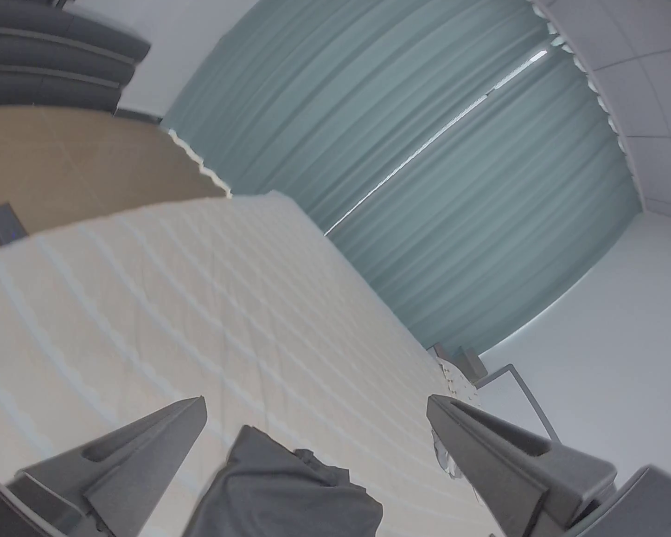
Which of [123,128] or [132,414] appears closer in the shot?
[132,414]

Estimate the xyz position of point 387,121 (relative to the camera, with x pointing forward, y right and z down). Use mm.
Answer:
(1430, 349, -955)

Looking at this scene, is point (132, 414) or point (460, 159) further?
point (460, 159)

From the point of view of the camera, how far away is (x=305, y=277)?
793mm

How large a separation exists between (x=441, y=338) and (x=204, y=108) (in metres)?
2.642

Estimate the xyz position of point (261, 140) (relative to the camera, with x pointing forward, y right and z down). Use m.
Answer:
(1.548, -0.504, -0.910)

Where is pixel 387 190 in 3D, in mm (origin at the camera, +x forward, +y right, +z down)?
(1580, 355, -523)

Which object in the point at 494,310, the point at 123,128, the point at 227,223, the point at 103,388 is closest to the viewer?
the point at 103,388

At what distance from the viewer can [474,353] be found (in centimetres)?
190.9

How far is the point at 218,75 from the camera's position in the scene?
1390mm

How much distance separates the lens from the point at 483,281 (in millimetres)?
1708

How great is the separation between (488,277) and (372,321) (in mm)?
1211

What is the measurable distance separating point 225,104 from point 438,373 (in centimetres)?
239.2

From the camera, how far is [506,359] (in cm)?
168.0

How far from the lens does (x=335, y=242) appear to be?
1.728 metres

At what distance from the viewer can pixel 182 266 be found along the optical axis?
0.392 meters

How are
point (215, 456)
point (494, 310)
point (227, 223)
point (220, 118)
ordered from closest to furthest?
1. point (215, 456)
2. point (227, 223)
3. point (220, 118)
4. point (494, 310)

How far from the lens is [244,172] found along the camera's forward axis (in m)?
1.630

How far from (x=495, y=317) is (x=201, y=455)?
2197 millimetres

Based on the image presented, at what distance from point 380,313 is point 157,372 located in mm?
1112

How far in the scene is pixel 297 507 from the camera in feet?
0.759

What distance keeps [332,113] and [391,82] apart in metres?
0.434

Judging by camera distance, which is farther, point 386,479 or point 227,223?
point 227,223
